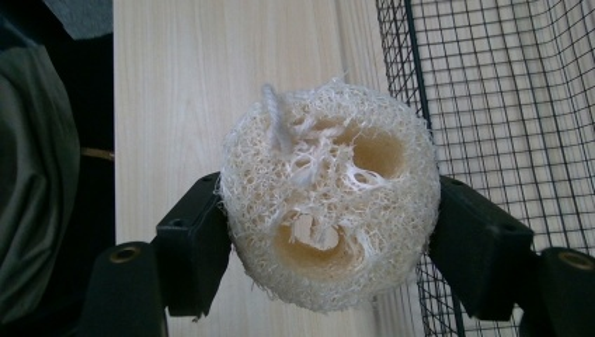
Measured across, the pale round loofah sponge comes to 5.6 cm.
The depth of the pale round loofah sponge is 7.7 cm.
